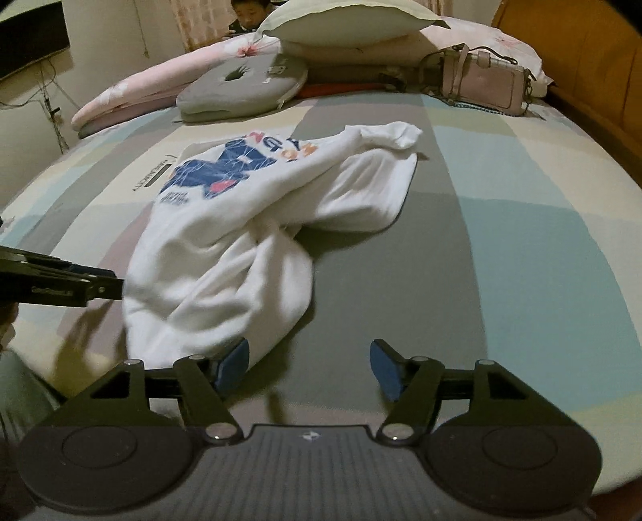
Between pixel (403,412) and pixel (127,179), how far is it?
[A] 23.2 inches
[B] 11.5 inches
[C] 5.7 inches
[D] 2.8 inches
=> A
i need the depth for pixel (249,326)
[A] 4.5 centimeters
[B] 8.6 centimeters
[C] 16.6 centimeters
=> C
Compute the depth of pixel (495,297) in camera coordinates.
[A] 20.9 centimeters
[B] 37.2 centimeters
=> A
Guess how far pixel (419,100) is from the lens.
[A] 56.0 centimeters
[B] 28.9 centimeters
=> A
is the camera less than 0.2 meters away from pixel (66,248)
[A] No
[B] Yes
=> A
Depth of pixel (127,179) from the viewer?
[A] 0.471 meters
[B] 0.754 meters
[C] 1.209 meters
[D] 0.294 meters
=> A
